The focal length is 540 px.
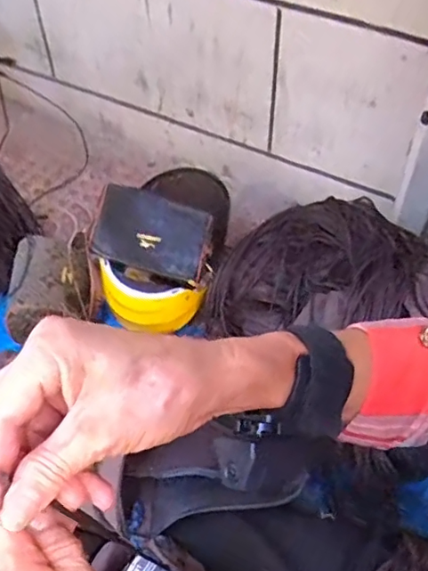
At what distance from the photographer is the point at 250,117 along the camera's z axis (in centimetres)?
140.9

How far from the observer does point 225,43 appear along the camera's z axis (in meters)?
1.344

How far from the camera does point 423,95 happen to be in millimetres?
1192

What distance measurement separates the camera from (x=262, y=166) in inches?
59.13

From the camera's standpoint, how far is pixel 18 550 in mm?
209

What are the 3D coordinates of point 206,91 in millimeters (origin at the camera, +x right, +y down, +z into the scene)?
(-10, -424, 1437)

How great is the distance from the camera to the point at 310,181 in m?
1.459

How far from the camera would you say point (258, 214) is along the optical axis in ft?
5.378

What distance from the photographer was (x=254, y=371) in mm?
244

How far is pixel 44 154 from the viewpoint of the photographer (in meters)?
1.687

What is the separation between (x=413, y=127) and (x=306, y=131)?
243 mm

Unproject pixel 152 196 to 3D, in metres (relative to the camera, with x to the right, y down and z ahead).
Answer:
(-0.115, -0.150, 1.134)

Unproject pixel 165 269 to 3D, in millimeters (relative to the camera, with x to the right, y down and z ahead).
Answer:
(-92, -13, 1087)
